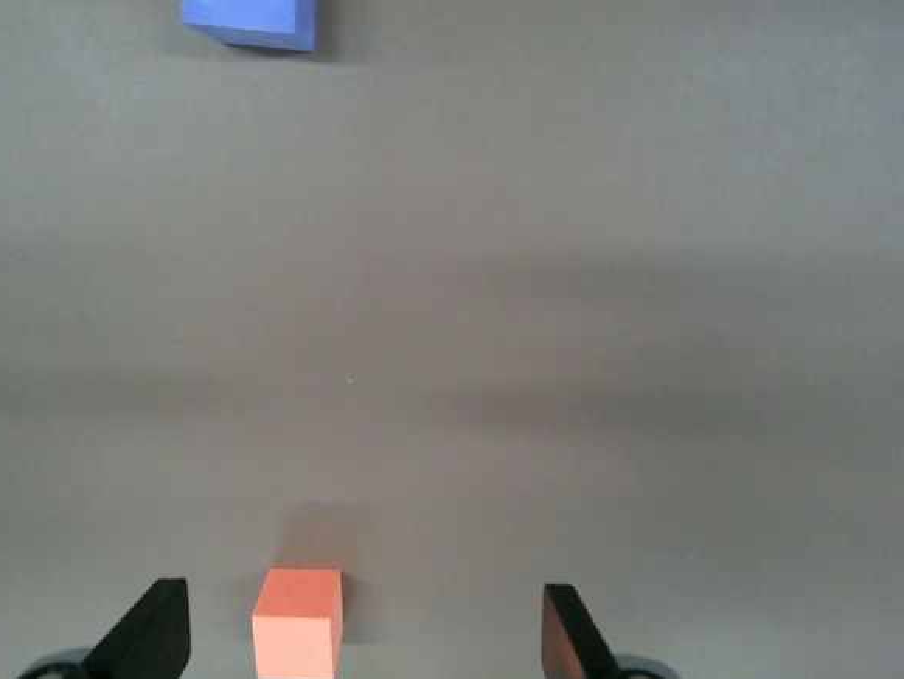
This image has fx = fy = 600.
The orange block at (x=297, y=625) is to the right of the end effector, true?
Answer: no
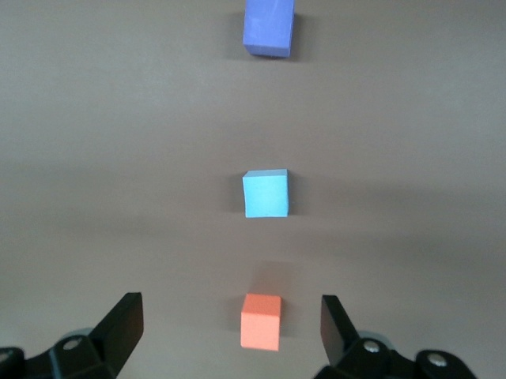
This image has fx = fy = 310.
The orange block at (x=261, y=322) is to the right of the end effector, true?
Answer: yes
